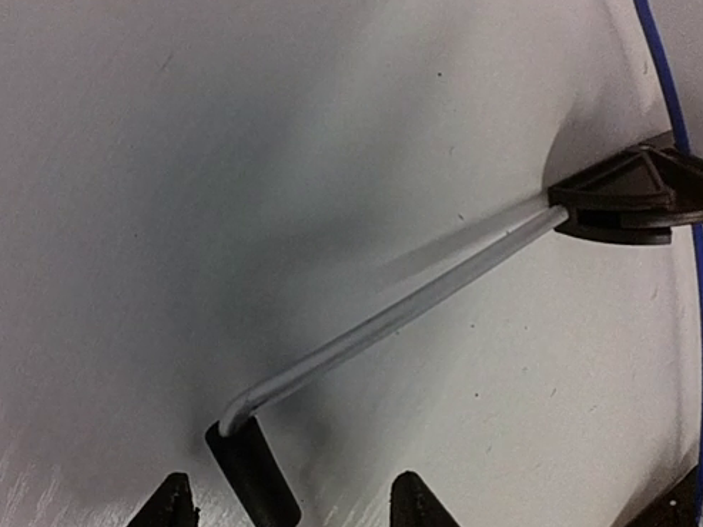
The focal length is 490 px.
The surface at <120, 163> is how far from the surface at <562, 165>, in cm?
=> Best guess: 11.3 cm.
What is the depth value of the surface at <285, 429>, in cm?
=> Its depth is about 10.7 cm.
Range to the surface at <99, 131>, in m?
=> Around 0.085 m.
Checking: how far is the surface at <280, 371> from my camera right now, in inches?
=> Roughly 4.1 in.
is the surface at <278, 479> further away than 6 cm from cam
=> Yes.
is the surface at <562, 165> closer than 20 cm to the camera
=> Yes.
